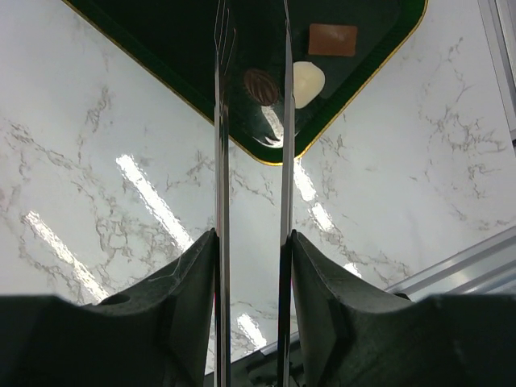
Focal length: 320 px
How far do I shift left or right to line up with the dark tray at (167, 35)? Give it in centimetres.
Answer:
Left 6.6 centimetres
In this wrist-cam shot, is the brown chocolate at (335, 40) on the left or the right side of the fingers?
Answer:
Right
How far forward of the tool tip is the dark tray at (167, 35), along the tool axis? Give it in centimetres.
Answer:
About 16.9 centimetres
